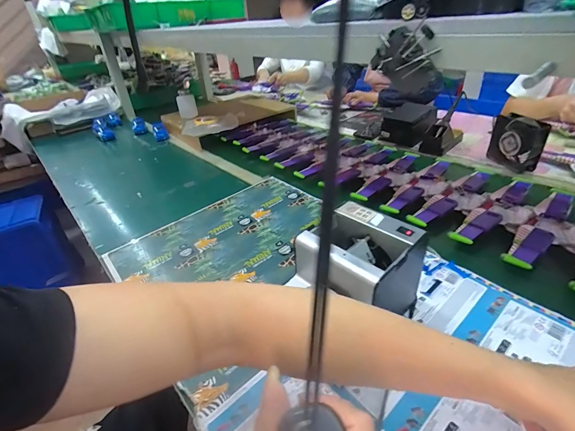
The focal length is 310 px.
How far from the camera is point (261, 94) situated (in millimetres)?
1463

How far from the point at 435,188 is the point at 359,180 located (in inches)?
7.01

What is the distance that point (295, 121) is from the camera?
1.231 metres

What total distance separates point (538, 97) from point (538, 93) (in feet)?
0.077

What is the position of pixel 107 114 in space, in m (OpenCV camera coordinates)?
(-0.880, -0.496, 1.511)

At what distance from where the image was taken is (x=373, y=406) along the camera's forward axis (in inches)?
14.30

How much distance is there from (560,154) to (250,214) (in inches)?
31.28

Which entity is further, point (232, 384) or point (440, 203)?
point (440, 203)

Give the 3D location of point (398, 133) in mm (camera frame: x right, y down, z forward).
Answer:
(353, -262, 982)

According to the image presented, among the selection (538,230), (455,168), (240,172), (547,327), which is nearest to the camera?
(547,327)

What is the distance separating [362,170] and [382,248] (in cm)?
43.1

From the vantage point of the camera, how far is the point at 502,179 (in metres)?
0.730

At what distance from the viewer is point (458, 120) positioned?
115.2 cm

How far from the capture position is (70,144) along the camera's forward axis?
1.415 metres

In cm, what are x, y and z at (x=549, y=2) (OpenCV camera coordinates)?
(28.2, -22.9, 33.3)

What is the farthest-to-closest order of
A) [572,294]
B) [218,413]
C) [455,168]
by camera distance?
[455,168] → [572,294] → [218,413]

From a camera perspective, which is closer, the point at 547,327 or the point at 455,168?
the point at 547,327

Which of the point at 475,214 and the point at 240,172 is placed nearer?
the point at 475,214

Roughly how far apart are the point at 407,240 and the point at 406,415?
201 mm

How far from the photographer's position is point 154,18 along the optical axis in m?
1.088

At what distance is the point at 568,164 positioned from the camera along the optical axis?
2.480 ft

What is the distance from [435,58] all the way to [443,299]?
34.9 cm

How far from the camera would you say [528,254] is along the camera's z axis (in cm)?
51.4
